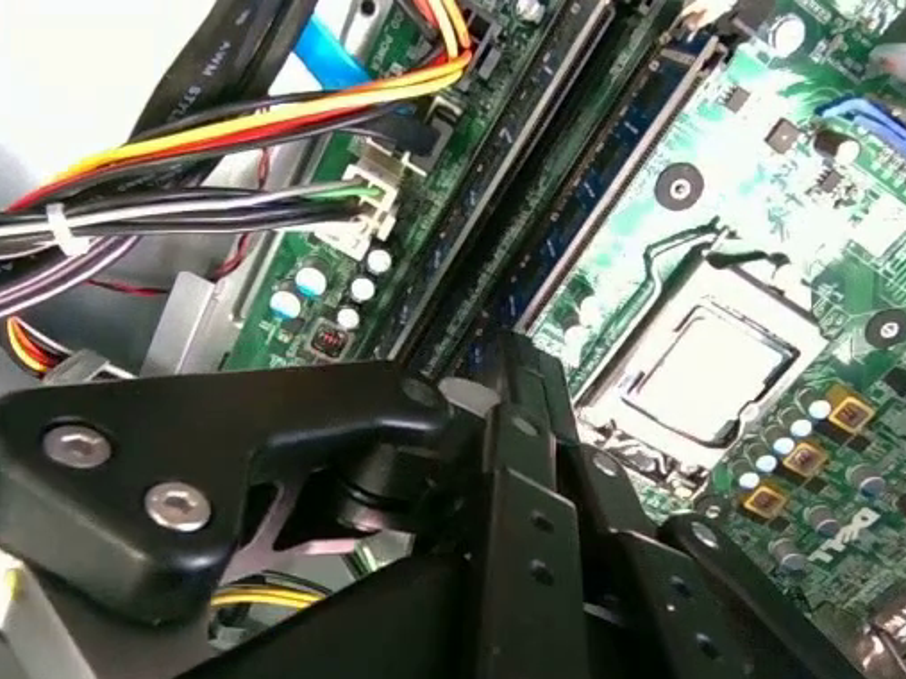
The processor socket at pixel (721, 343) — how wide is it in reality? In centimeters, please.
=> 5.6 centimeters
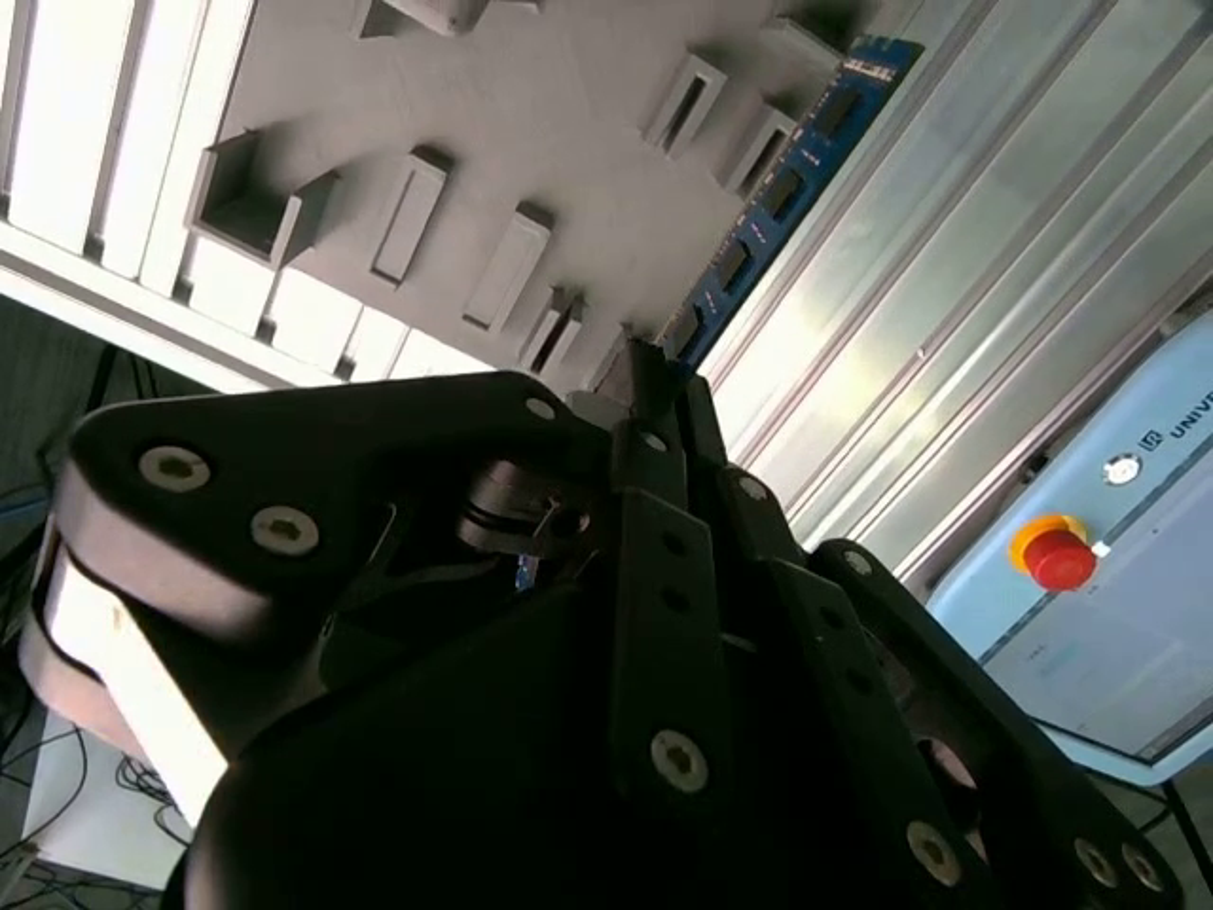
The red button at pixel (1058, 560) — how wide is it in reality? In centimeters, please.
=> 3.0 centimeters
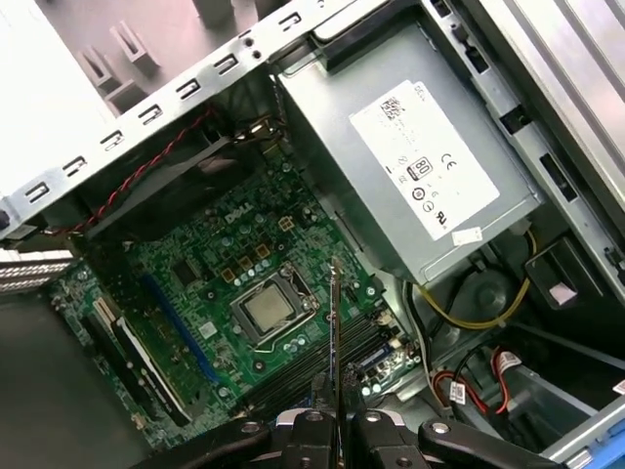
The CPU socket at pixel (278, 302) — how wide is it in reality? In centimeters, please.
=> 6.6 centimeters
